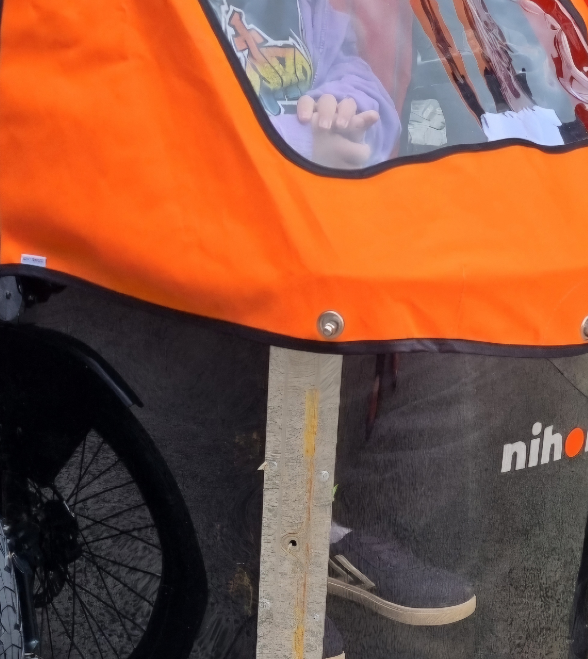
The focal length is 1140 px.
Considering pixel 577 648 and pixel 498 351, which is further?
pixel 577 648

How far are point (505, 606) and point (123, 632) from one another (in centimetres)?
57

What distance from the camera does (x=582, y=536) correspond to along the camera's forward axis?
165cm

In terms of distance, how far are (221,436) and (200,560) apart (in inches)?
7.6

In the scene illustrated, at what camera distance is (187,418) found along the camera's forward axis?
1.54m

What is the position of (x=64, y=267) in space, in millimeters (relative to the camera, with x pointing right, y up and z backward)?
(-317, 86, -1577)

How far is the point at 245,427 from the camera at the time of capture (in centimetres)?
148

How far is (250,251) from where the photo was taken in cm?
134

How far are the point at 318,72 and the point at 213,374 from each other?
0.41 meters

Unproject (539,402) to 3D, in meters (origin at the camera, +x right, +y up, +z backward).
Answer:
(0.32, -0.10, -1.50)

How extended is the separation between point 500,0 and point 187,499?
0.86 metres

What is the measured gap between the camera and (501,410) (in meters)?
1.47

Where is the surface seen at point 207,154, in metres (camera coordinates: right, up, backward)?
(-0.11, 0.21, -1.38)

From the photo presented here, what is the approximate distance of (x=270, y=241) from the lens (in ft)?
4.35

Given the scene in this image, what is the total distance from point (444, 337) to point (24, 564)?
856 mm

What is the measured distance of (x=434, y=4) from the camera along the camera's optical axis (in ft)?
5.16

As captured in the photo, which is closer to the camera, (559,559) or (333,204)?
(333,204)

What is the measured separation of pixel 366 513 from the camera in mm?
1479

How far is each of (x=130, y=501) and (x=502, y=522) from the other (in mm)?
530

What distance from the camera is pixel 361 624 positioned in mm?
1522
